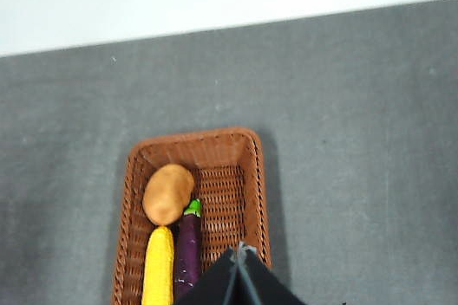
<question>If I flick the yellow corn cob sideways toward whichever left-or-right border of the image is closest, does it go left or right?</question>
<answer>left</answer>
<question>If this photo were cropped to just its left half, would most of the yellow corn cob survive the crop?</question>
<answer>yes</answer>
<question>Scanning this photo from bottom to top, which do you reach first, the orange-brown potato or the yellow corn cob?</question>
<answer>the yellow corn cob</answer>
